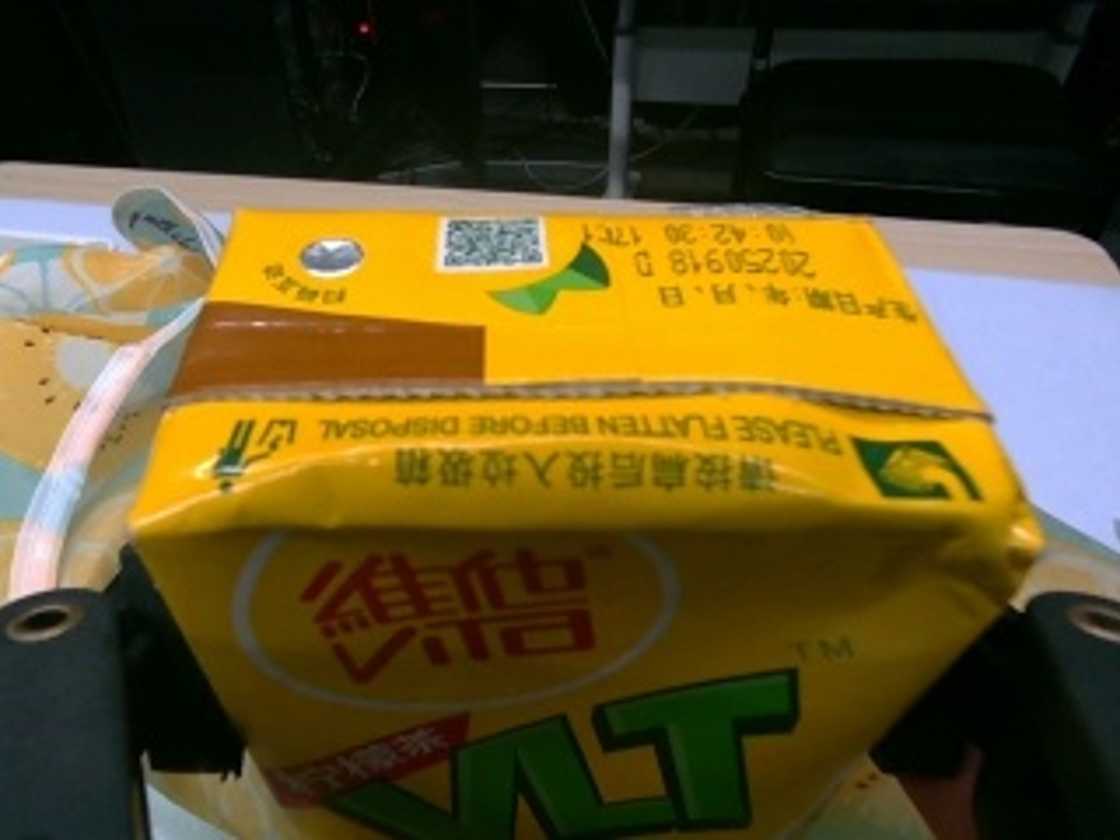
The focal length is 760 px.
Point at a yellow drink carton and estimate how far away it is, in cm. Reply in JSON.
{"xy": [589, 533], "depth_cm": 5.6}
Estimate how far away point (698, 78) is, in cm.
152.0
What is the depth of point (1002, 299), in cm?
35.4
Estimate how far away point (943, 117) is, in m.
0.987
